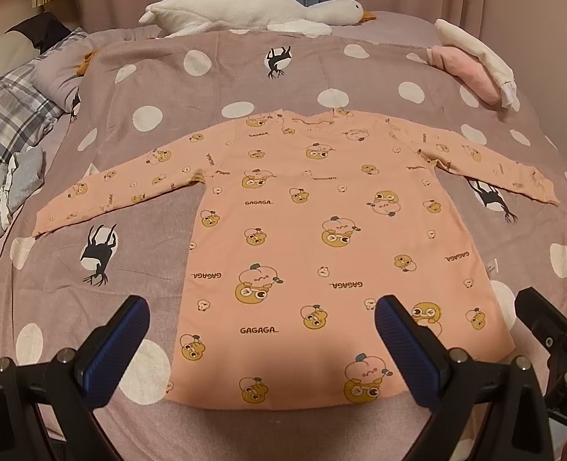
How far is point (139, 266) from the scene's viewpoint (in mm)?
288

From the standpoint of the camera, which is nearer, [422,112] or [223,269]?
[223,269]

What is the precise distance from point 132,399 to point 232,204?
10.30 inches

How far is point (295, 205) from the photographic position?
1.110ft

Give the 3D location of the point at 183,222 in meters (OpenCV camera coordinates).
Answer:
(-0.129, -0.010, 0.330)

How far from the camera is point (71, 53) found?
0.551 meters

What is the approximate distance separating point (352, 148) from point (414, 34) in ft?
2.705

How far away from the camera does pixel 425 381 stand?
6.5 cm

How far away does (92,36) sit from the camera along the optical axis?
62.9 cm

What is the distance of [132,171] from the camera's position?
400 mm

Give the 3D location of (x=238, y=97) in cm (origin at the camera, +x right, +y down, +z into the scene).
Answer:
(-9.3, -28.6, 52.3)

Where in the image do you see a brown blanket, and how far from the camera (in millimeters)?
(220,80), 532 millimeters

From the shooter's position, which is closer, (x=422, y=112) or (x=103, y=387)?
(x=103, y=387)

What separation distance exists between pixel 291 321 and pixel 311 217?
0.431 ft

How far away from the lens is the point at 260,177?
0.370m

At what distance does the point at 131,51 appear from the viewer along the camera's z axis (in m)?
0.467

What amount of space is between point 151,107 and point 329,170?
15.92 inches

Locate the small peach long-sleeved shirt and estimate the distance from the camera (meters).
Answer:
[320, 241], 0.303 meters

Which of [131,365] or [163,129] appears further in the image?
[163,129]
